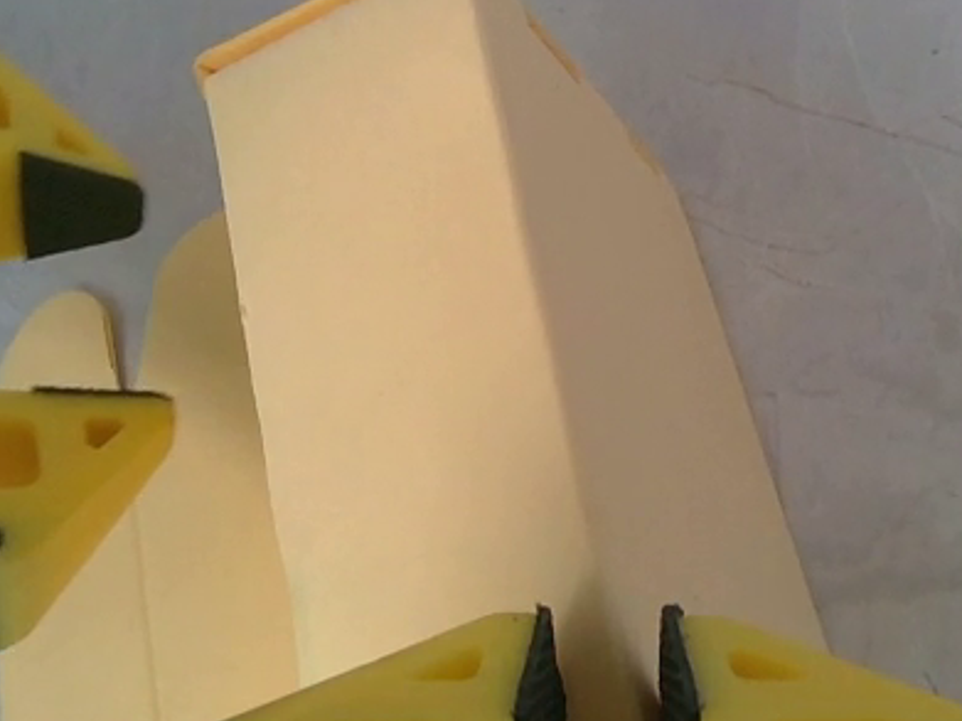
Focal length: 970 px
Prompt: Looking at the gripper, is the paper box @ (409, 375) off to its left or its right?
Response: Left.

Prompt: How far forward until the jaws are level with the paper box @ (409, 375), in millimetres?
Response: 26 millimetres.

